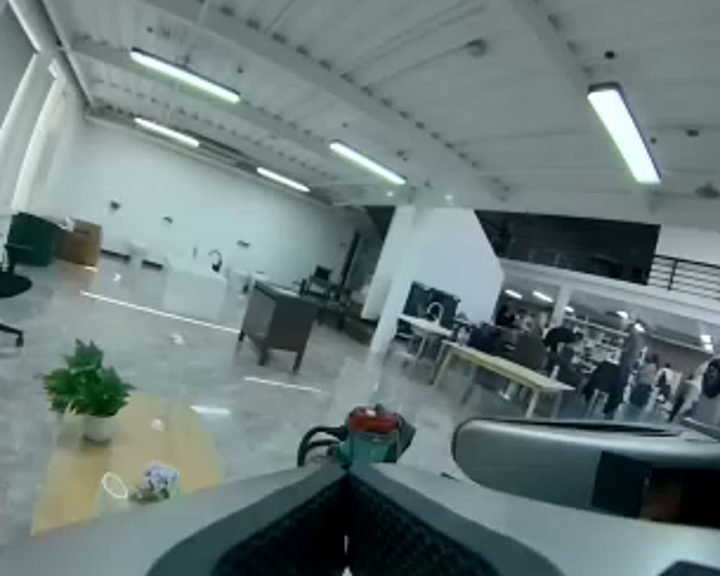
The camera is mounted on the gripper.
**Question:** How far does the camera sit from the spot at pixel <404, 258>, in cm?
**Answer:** 512 cm.

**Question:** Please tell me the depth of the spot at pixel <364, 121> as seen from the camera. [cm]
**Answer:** 403 cm.

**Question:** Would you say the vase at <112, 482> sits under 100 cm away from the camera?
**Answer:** Yes.

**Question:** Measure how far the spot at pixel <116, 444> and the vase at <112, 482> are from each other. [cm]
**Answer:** 45 cm.

